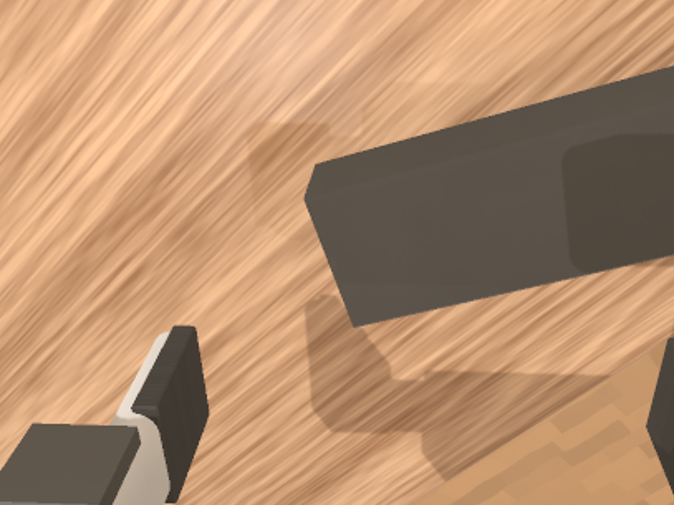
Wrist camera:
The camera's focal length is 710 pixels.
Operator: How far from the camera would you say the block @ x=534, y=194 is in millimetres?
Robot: 186 mm
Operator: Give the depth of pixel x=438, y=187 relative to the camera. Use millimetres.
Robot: 188 mm
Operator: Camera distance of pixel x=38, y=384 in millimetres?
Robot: 272 mm
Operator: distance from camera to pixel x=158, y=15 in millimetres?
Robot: 203 mm
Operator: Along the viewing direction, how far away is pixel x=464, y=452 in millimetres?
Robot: 268 mm
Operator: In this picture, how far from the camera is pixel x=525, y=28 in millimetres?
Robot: 193 mm
